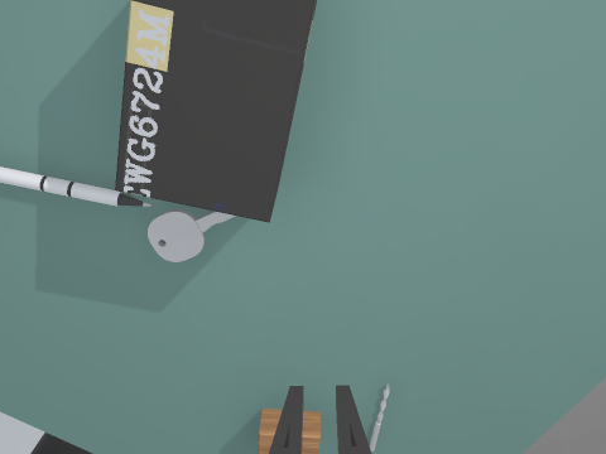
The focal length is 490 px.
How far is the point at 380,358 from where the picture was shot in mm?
292

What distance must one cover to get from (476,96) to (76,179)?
20.4 cm

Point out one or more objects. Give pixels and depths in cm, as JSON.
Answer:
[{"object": "key", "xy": [181, 233], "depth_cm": 26.1}, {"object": "block", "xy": [309, 430], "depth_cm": 29.2}, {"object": "pen", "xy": [33, 180], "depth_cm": 24.9}, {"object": "box", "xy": [211, 101], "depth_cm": 19.2}]

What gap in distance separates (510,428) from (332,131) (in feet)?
0.739

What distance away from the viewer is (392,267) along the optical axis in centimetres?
27.0

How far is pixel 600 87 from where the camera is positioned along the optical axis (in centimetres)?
23.0

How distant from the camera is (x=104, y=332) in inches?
11.41

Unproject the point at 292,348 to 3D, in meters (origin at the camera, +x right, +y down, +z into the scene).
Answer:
(-0.006, 0.072, 0.291)

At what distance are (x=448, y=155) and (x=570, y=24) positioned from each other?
8.1 centimetres

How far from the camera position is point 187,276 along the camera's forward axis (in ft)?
0.902

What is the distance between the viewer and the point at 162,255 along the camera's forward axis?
0.874 feet

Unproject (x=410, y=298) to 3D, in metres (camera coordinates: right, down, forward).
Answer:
(0.062, 0.041, 0.276)

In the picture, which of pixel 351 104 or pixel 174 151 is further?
pixel 351 104

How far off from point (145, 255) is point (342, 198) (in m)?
0.110

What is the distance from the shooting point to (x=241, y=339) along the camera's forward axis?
0.290m

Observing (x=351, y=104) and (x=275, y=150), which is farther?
(x=351, y=104)

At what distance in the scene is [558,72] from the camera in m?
0.228

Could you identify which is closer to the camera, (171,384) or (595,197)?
(595,197)
